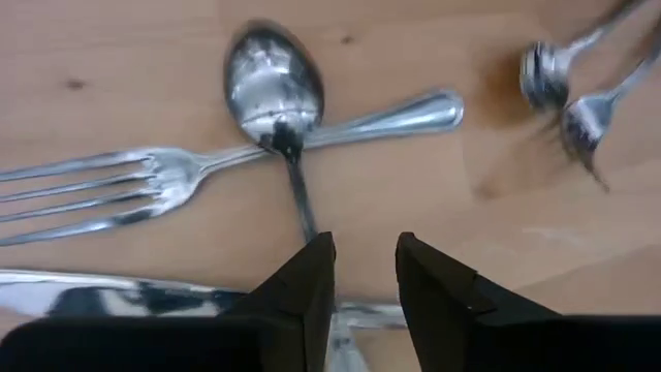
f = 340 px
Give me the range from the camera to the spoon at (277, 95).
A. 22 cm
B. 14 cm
B
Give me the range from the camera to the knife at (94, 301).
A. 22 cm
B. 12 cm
B
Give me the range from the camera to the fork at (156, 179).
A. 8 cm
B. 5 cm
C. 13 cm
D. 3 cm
C
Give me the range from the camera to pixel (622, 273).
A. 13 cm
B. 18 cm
B
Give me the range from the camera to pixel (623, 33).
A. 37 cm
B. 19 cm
B
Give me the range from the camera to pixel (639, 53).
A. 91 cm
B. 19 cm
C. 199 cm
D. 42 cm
B
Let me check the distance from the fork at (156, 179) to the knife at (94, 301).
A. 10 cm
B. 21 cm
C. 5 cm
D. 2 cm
C
